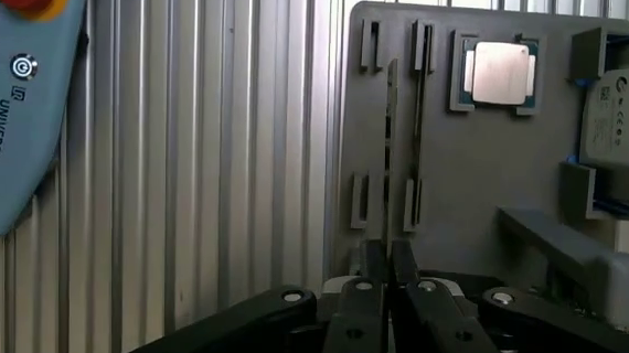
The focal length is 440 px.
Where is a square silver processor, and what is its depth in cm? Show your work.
Pixel: (500, 70)
Edge pixels: (465, 71), (533, 75)
Apparent size = sqrt((533 - 465)**2 + (75 - 71)**2) = 68 px
Physical size ~ 4.8 cm
Depth = focal length * physical size / apparent size = 440 * 4.8 / 68 = 31.1 cm
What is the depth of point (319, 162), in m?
0.322
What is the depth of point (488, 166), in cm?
31.7
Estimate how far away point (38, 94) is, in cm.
28.1
